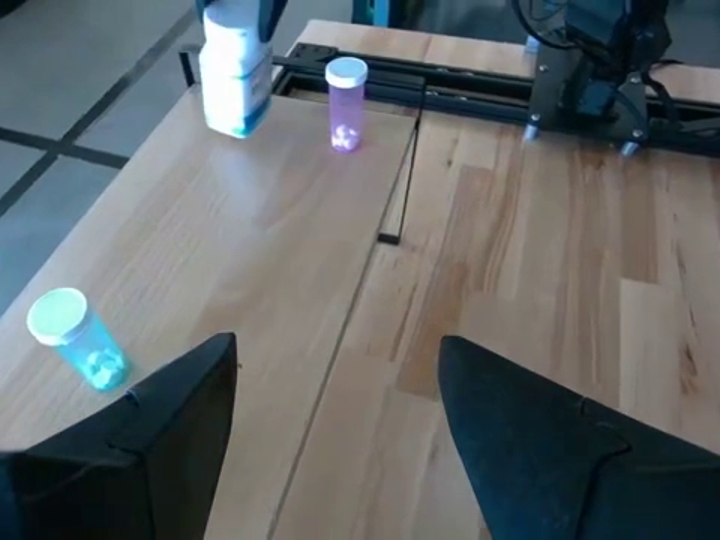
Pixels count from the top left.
right shift needed to reach the white bottle @ (233, 66)? -> no
From the camera, how far is the white bottle @ (233, 66)? -> ~323 mm
To line the tool tip up with the white bottle @ (233, 66), do you move up or down in the image? -> up
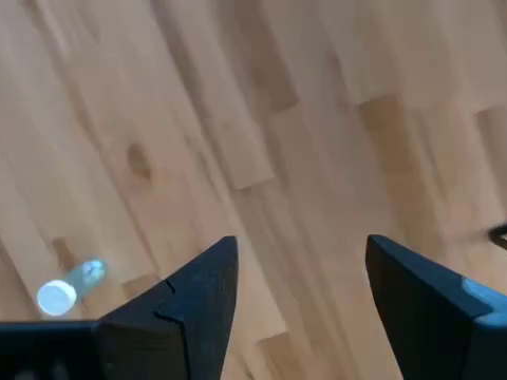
right shift needed to reach the pale blue-green bottle @ (69, 289)? -> no
From the camera, how far is the pale blue-green bottle @ (69, 289)? -> ~268 mm
To line the tool tip up with the pale blue-green bottle @ (69, 289), do you move up or down in the image? -> down
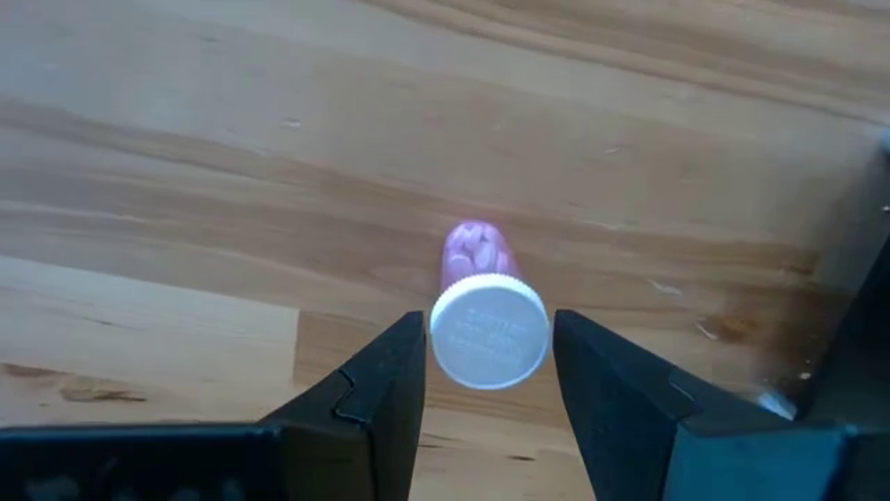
From the camera, how far is the pink bottle @ (486, 317)? -> ~96 mm
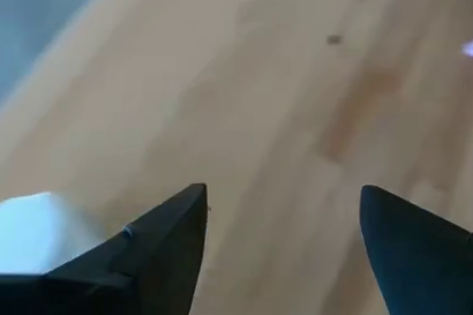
From the camera, how far is the blurred white bottle @ (24, 232)? -> ~170 mm
